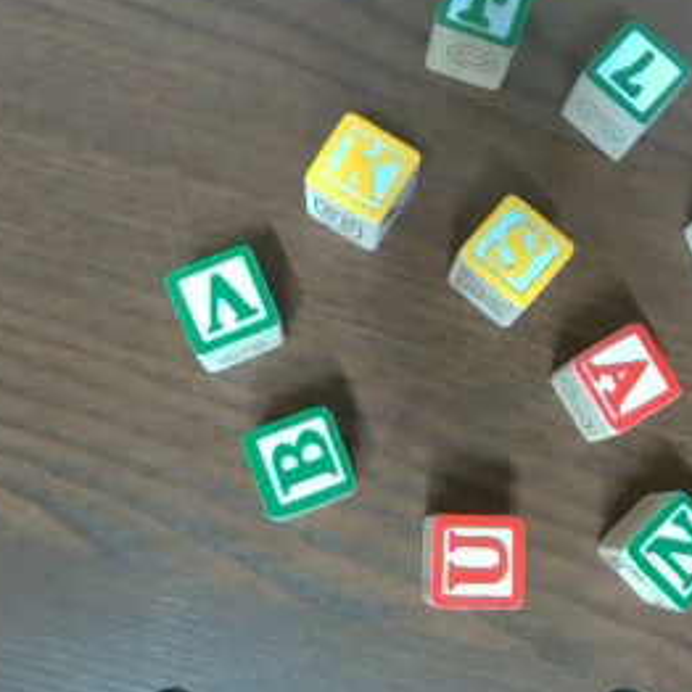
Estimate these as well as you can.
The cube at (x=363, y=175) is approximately 1.3 inches in width.
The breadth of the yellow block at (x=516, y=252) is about 1.2 inches.
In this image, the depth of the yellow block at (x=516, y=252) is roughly 11.5 inches.
